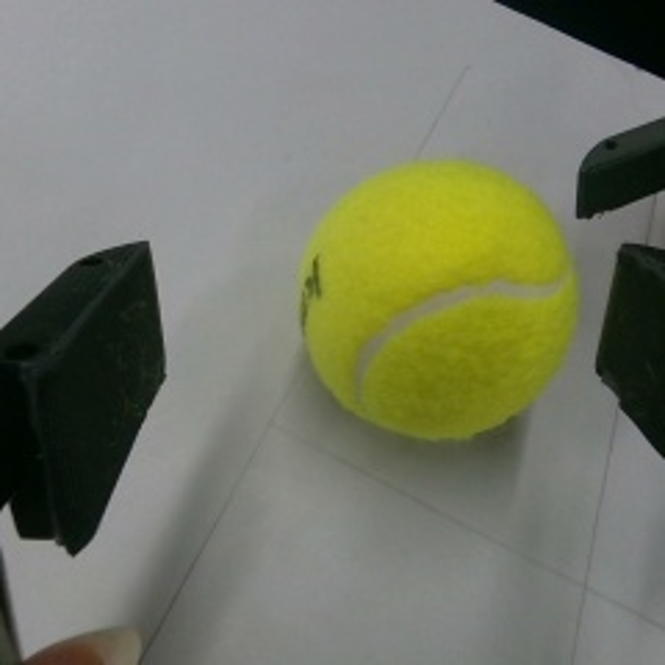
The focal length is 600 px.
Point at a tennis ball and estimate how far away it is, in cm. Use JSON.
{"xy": [436, 272], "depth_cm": 11.9}
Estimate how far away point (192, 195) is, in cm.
19.0
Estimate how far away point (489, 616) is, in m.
0.15
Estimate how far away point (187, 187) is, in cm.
19.1
